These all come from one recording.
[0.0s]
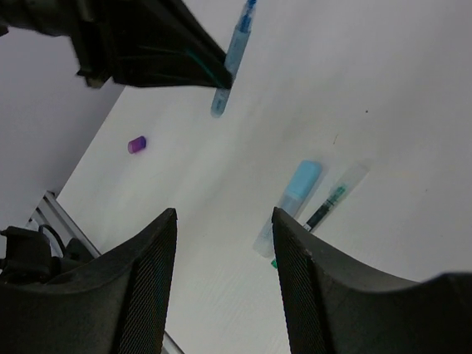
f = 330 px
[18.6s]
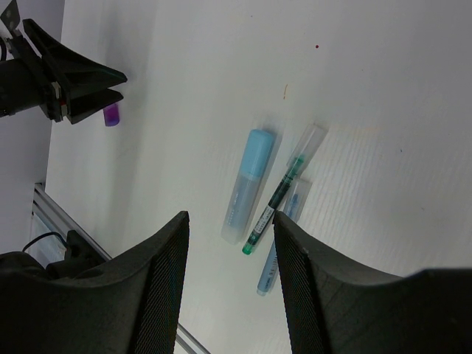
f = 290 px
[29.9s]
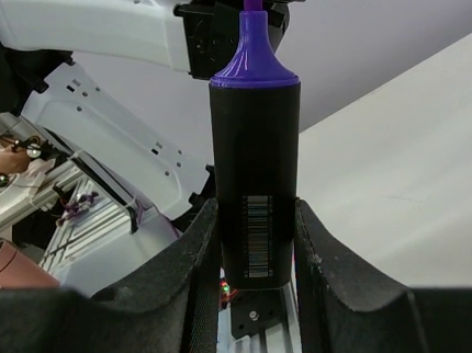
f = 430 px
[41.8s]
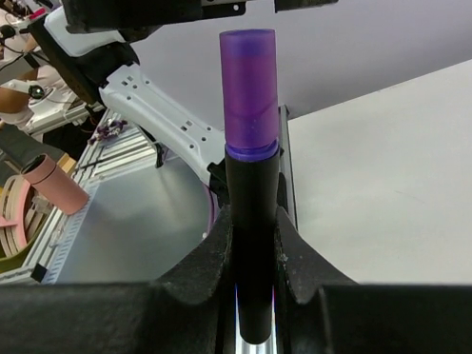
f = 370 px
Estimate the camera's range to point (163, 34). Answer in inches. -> 27.5 in
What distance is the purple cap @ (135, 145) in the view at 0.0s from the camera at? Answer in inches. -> 22.8 in
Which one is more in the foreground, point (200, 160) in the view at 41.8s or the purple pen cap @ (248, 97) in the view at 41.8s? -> The purple pen cap @ (248, 97) in the view at 41.8s
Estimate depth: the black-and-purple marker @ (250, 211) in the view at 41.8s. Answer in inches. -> 4.4 in
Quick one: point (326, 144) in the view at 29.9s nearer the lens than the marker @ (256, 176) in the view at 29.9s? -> No
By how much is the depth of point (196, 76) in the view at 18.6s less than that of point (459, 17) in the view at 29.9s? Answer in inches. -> 14.7 in
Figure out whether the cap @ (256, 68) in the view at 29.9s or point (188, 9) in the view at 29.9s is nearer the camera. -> The cap @ (256, 68) in the view at 29.9s
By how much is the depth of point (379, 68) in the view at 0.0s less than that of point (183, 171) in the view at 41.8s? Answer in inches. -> 16.0 in
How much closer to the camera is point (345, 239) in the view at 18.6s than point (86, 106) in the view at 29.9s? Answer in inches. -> 7.9 in
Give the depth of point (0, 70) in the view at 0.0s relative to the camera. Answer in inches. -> 23.4 in
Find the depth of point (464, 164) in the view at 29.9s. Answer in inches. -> 19.1 in
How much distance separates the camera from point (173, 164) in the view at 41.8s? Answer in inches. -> 32.3 in
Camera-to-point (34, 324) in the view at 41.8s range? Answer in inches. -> 1.3 in
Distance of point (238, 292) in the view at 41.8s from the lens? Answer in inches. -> 5.3 in
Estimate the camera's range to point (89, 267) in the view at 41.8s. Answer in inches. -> 27.7 in
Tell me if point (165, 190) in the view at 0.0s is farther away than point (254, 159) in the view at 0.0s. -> Yes
